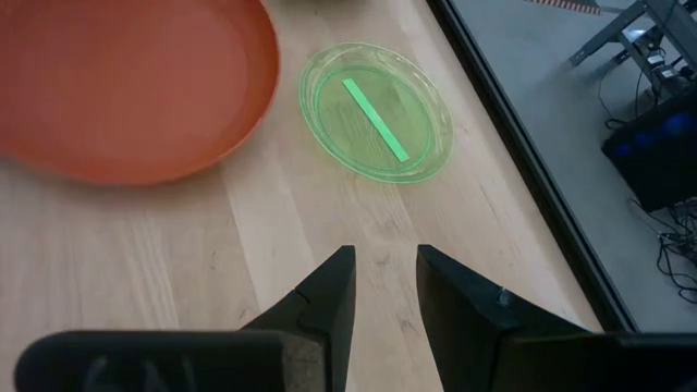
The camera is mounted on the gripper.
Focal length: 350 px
can u tell if the red-orange plate seen at (138, 77) is left or right of gripper -> Left.
Need the vertical delta between the gripper's pointing axis and the small translucent lime plastic plate seen at (376, 113) in end-effector coordinates. (in cm) -> Up: 1.3 cm.
Robot self-check: advance 30 cm in gripper direction; still short of the red-orange plate seen at (138, 77)? -> No.
Based on the wrist camera, what up or down move of the end effector aligns it with the red-orange plate seen at (138, 77)? (in cm) -> Up: 4.9 cm.
Determine the axial distance between the fingertips and the small translucent lime plastic plate seen at (376, 113). (in cm) -> 25.0 cm.
